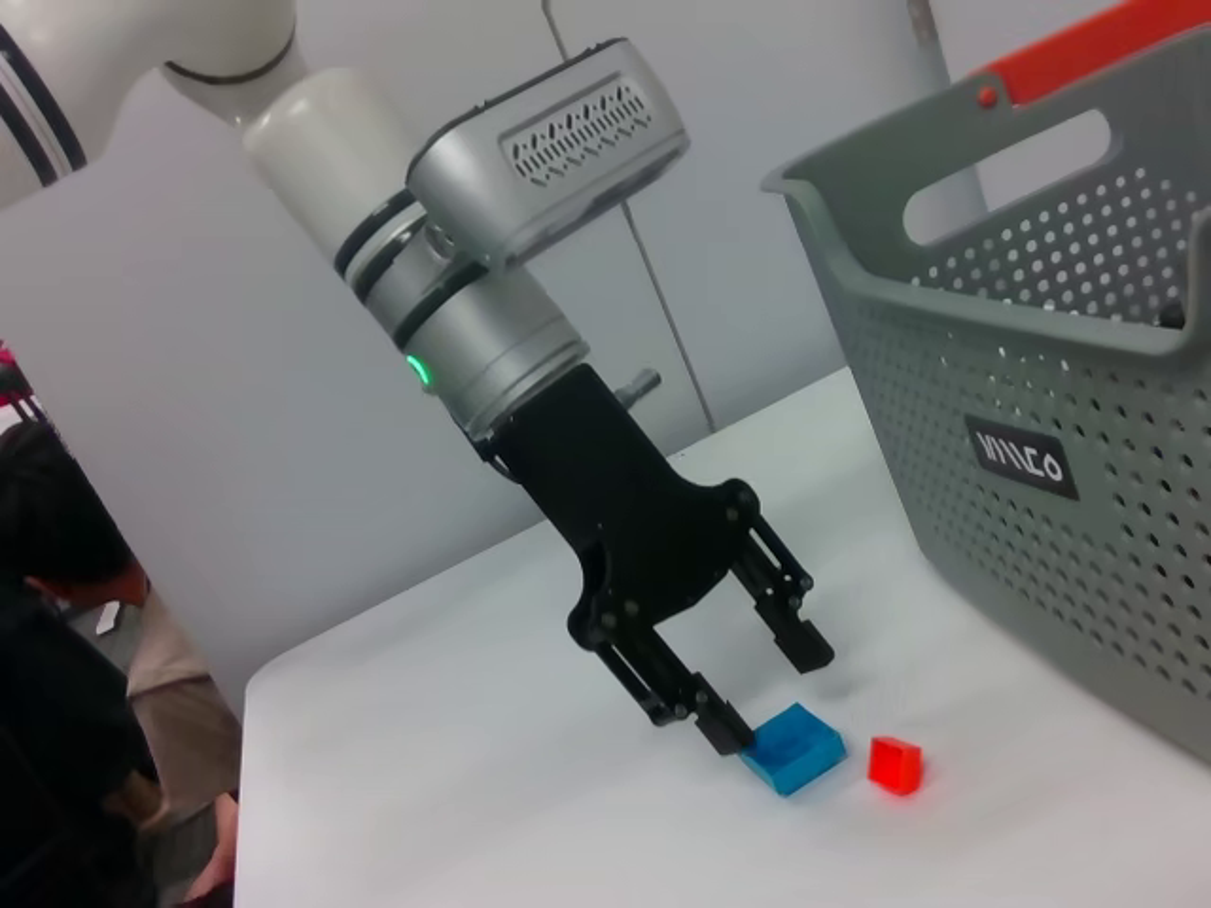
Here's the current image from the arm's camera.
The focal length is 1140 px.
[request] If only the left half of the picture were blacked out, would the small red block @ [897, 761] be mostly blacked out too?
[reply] No.
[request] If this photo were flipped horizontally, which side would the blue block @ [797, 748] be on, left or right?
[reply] Left.
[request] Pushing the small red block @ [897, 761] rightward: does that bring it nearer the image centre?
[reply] No.
